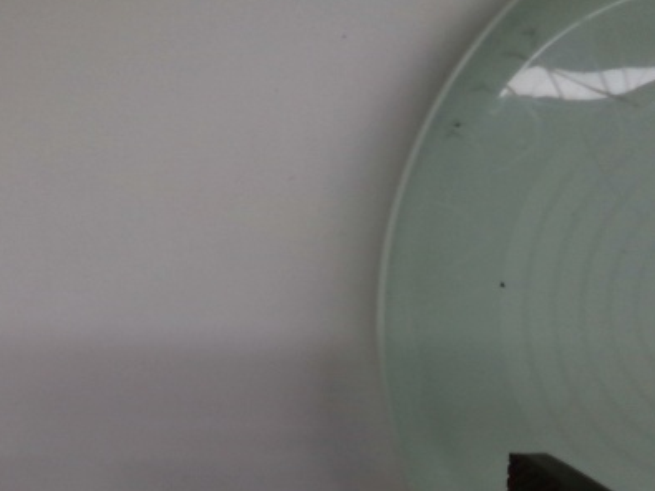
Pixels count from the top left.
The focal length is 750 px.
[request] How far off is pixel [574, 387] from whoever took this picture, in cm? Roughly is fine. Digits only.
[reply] 18
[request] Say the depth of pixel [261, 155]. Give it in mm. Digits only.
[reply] 169
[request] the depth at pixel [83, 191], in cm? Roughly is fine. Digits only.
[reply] 16
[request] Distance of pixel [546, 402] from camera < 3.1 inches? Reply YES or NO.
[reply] NO
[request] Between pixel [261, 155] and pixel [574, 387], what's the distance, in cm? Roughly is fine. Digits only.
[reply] 9
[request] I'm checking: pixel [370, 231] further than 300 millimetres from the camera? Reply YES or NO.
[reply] NO
